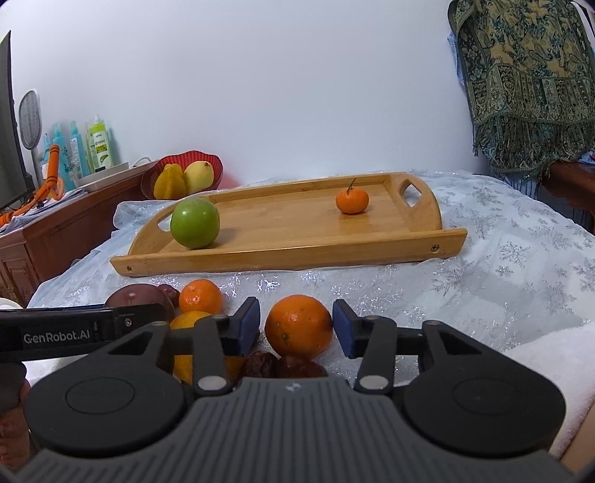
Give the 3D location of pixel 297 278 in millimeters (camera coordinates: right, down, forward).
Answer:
(2, 35, 232)

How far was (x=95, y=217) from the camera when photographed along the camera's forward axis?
488 millimetres

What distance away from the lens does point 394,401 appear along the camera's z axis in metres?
0.05

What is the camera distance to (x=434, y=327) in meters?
0.08

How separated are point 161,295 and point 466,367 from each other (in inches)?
7.95

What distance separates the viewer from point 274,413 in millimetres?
47

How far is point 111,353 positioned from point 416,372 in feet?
0.46

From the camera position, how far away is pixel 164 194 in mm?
576

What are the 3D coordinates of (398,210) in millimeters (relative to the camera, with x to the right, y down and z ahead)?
(125, -33, 319)

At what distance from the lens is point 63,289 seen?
30.5 cm

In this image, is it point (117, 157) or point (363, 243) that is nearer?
point (363, 243)

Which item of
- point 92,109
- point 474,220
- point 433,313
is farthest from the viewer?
point 92,109

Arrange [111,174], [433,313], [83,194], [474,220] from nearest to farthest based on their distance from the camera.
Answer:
[433,313] < [474,220] < [83,194] < [111,174]

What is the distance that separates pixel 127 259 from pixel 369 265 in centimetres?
25.9

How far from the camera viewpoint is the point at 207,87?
686 millimetres

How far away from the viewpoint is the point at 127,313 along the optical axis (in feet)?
0.44

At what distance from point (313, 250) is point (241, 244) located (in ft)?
0.34

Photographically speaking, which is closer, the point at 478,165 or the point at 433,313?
the point at 433,313

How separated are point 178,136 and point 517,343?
35.04 inches

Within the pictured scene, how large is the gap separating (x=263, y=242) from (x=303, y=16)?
0.67 metres

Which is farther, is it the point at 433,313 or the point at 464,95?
the point at 464,95

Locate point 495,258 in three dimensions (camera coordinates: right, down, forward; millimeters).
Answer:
(185, 20, 207)

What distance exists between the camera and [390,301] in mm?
193
